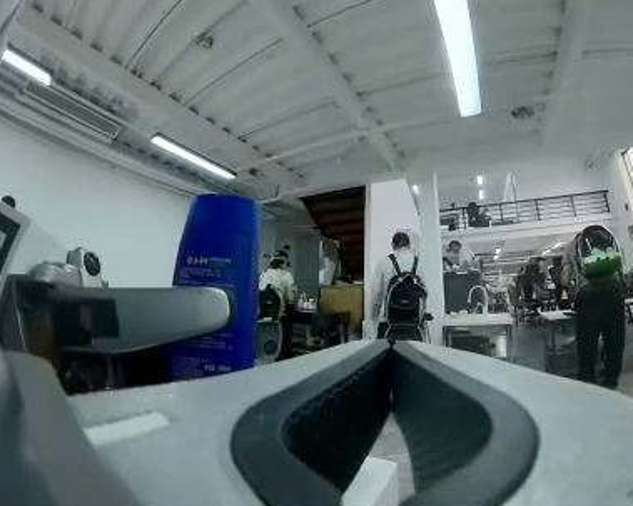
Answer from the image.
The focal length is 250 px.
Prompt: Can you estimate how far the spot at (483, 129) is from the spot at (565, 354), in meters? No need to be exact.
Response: About 2.6 meters

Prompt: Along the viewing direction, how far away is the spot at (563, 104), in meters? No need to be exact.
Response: About 1.3 meters

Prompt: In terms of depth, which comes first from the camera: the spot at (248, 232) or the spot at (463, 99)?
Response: The spot at (248, 232)

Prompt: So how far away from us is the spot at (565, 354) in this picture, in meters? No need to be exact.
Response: About 1.6 meters

